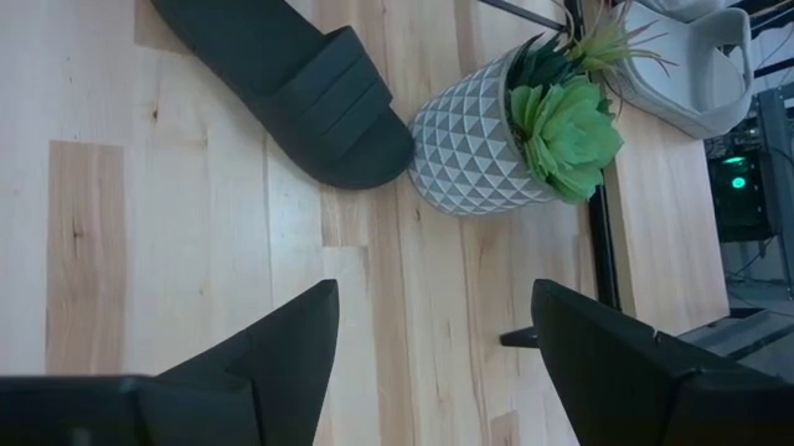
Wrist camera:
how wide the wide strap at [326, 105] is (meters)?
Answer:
0.065 meters
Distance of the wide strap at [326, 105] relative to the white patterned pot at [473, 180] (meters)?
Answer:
0.133 meters
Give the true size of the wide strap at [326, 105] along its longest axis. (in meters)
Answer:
0.096 meters
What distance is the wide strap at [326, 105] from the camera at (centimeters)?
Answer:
29.4 centimeters
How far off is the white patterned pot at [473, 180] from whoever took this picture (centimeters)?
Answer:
33.8 centimeters
